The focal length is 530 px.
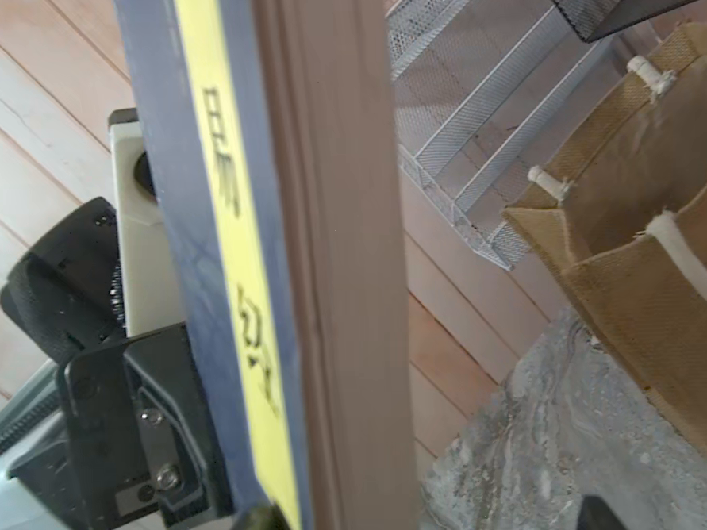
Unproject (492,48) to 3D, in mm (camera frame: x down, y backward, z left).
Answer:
(-274, -683, -188)

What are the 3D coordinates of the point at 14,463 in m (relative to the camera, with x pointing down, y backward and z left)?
(0.106, -0.352, 0.192)

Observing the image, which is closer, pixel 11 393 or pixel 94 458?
pixel 94 458

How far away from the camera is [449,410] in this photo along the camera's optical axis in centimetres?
78.5

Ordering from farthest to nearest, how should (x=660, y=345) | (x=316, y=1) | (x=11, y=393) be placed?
(x=11, y=393) → (x=660, y=345) → (x=316, y=1)

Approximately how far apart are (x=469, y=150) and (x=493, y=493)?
1.322 feet

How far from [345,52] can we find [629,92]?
49.7cm

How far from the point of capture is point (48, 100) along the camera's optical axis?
696 mm

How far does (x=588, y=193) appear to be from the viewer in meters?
0.462

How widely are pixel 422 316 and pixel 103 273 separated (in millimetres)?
544

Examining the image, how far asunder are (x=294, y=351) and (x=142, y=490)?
0.553 ft

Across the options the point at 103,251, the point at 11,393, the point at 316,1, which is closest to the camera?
the point at 316,1

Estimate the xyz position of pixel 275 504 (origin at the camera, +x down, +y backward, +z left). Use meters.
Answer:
(0.038, -0.097, 0.012)

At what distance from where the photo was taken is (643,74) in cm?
45.2

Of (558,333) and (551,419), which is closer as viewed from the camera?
(551,419)

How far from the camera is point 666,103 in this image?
17.60 inches

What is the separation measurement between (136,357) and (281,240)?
153 millimetres

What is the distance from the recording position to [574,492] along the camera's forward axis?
0.521 m

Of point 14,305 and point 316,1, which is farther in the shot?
point 14,305

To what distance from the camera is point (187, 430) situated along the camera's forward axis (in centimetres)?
19.0

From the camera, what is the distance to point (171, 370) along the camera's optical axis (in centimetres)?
19.6

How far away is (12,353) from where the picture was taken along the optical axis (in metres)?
0.740

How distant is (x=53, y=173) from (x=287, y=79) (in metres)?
0.746
